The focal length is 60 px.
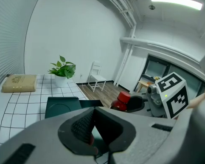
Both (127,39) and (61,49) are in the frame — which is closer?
(61,49)

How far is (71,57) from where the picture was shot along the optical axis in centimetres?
139.8

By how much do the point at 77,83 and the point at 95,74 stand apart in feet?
2.380

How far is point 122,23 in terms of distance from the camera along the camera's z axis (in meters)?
1.977

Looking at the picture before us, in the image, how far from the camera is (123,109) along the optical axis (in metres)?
0.164

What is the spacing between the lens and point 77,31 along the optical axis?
3.847 feet

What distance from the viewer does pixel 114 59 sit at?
2649 millimetres

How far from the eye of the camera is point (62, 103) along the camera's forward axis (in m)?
0.229

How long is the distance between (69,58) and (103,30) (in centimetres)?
134.5

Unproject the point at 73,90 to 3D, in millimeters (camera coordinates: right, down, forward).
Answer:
(-212, 68, 444)

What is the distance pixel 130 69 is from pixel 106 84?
1.232 meters

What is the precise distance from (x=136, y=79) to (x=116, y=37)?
1.860m

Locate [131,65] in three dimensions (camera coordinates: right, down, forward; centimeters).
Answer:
(127.0, -68.0, 263.6)

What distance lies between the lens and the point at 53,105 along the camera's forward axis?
0.203 metres

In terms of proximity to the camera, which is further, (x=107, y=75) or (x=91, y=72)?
(x=107, y=75)

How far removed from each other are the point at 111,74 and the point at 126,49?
1.334 metres

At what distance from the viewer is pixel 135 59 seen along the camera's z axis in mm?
2515

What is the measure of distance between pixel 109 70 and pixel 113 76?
0.550 m

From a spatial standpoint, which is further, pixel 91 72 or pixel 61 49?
pixel 91 72

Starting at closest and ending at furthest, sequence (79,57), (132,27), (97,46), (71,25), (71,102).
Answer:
1. (71,102)
2. (71,25)
3. (79,57)
4. (97,46)
5. (132,27)

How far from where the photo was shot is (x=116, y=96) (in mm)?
2186

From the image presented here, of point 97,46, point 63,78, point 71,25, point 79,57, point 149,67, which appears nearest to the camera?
point 63,78

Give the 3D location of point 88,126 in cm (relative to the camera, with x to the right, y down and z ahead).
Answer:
(-1.8, 6.5, 8.3)
